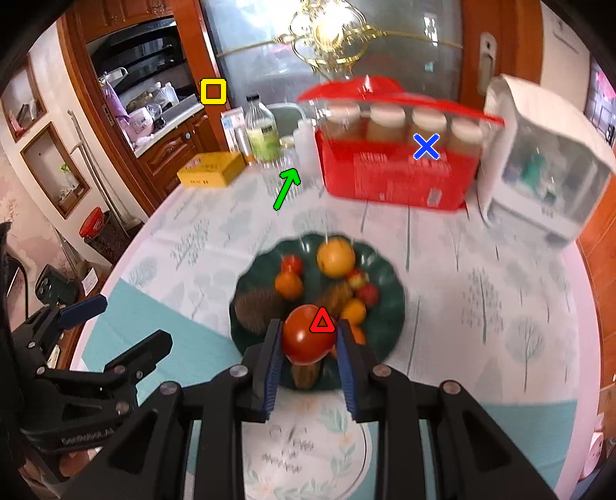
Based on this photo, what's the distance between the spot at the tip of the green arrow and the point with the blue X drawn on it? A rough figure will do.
~26 cm
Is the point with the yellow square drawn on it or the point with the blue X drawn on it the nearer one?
the point with the blue X drawn on it
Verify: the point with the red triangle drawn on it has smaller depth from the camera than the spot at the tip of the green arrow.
yes
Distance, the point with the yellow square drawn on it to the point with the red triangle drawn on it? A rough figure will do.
~69 cm
